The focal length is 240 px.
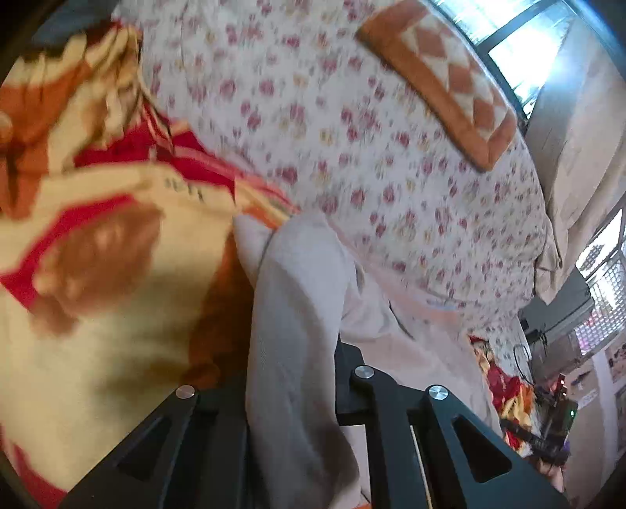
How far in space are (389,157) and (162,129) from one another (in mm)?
352

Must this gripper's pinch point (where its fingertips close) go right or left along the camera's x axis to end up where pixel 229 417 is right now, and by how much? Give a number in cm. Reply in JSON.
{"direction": "left", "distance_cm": 2.5}

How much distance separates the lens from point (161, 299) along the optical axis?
0.129 m

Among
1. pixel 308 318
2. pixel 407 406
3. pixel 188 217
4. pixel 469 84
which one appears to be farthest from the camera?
pixel 469 84

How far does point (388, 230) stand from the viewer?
0.396 metres

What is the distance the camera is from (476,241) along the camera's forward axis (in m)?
0.506

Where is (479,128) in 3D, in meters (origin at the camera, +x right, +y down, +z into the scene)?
(0.343, -0.277, 0.352)

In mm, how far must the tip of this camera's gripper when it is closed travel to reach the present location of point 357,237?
279

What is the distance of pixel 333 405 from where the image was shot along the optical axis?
6.9 centimetres

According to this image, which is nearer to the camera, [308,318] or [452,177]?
[308,318]

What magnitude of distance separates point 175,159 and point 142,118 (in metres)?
0.093

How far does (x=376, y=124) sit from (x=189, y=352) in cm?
39.7

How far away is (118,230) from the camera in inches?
5.25

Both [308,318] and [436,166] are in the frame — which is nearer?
[308,318]

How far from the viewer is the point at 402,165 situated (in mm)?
374

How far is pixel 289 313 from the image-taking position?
91 mm

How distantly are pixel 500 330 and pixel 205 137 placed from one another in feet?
3.031

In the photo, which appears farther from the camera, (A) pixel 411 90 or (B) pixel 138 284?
(A) pixel 411 90

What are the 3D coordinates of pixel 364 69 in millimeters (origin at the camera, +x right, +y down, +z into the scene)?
(86, -321, 299)

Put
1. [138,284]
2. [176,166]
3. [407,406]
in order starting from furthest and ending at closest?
[176,166] > [138,284] > [407,406]

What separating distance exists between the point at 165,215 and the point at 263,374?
0.158 metres

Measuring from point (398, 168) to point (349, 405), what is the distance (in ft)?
1.283

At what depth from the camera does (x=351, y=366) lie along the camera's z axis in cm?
9.0

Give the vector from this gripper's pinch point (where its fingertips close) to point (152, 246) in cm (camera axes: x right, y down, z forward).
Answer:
(-11.3, -4.6, 1.1)

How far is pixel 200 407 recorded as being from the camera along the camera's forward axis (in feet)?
0.208

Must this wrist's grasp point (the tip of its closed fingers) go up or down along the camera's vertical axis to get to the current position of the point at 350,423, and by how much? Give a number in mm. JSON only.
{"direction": "down", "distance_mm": 20}

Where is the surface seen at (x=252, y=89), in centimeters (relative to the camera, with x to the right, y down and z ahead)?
(-8.8, -24.9, 27.4)
